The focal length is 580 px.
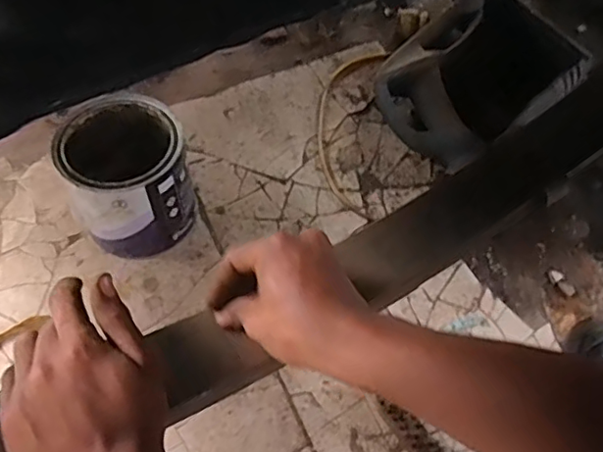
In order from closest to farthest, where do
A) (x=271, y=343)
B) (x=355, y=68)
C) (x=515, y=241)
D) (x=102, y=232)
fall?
(x=271, y=343) < (x=102, y=232) < (x=515, y=241) < (x=355, y=68)

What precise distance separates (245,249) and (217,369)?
9.6cm

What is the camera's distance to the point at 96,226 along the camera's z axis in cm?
71.5

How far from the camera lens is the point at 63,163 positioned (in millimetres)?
652

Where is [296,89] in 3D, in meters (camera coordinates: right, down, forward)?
(-0.008, -0.214, 0.907)

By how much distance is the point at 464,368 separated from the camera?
0.330m

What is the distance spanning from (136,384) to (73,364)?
0.133 ft

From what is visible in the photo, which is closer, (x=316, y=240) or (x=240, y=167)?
(x=316, y=240)

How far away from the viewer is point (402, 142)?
871 millimetres

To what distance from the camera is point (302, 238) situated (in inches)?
15.97

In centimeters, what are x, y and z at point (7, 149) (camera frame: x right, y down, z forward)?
(-43.0, -11.2, 85.5)

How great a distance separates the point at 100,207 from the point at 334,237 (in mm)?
310

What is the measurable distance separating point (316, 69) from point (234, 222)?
311 millimetres

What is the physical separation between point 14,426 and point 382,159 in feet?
2.071

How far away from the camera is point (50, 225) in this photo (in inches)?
30.64

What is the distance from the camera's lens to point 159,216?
69.9 cm

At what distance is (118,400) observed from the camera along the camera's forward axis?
35.1 centimetres

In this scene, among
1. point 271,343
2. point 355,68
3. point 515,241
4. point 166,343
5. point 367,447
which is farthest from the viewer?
point 355,68

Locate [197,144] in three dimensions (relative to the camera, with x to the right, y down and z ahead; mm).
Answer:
(-153, -120, 856)

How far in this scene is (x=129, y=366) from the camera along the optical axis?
36.3 centimetres

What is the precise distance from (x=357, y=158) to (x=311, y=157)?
0.069 metres

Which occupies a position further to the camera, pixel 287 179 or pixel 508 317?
pixel 287 179

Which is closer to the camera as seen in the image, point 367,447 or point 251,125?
point 367,447
